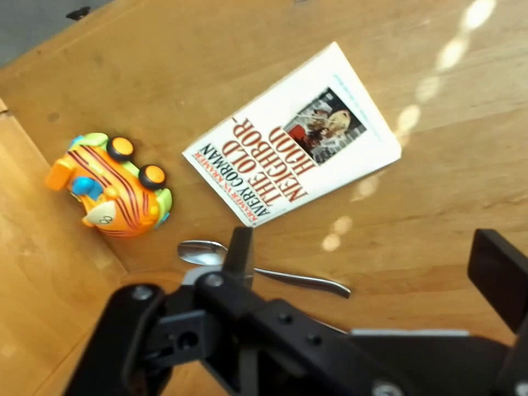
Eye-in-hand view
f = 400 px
gripper opening for the toy car:
8.0cm
the white paperback book span across:
10.8cm
physical length of the toy car:
11.9cm
